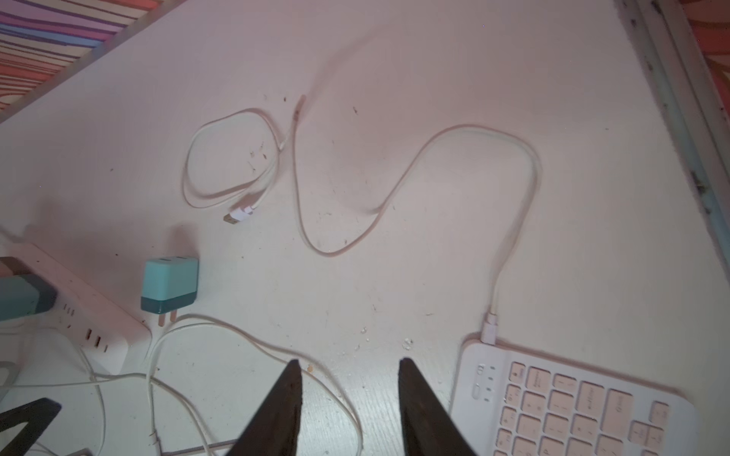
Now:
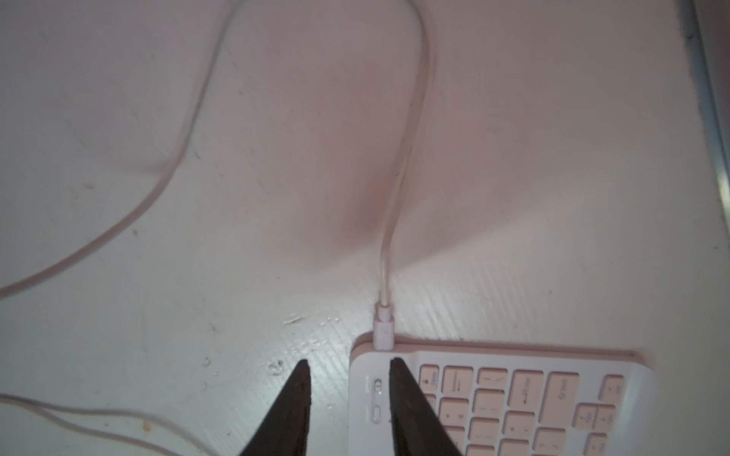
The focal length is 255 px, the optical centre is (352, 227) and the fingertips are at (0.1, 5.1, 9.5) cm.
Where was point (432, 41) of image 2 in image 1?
[539, 172]
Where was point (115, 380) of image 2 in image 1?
[302, 330]
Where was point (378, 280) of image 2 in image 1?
[489, 298]
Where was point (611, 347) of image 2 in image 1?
[658, 382]
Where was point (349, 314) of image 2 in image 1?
[465, 317]
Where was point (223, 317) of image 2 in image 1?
[383, 302]
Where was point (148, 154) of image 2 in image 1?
[366, 202]
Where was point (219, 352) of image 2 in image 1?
[374, 325]
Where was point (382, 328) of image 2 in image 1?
[489, 328]
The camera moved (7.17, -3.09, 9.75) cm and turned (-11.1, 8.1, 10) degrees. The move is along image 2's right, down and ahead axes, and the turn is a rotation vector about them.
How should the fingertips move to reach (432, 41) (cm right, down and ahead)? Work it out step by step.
Match in image 1: (539, 172)
Lens distortion: small, but non-square pixels can throw off triangulation
Depth ≈ 10.6 cm
Right of the camera ≈ 3.3 cm
Down from the camera ≈ -7.2 cm
From the fingertips = (right, down, depth) - fingertips = (3.3, -7.2, 10.6) - (0.1, 5.1, 9.5) = (3.2, -12.3, 1.1) cm
Is that point where the fingertips would close? no
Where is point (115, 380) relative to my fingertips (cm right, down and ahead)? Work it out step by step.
Match in image 1: (302, 330)
Lens distortion: small
Corrected for the turn = (302, 330) rotated by (11.1, -8.1, -10) degrees = (282, 288)
Shift in x = 282 - 115 = 167 px
Pixels from centre = 282 - 352 = -70 px
Depth = (focal length × move right - pixels from centre × move ahead) / shift = (255 × 7.17 - (-70) × 9.75) / 167 = (1828.35 - (-682.5)) / 167 = 2510.85 / 167 = 15.0 cm
Right of the camera ≈ -14.0 cm
Down from the camera ≈ 8.4 cm
From the fingertips = (right, down, depth) - fingertips = (-14.0, 8.4, 15.0) - (0.1, 5.1, 9.5) = (-14.1, 3.3, 5.5) cm
Is that point where the fingertips would close? no
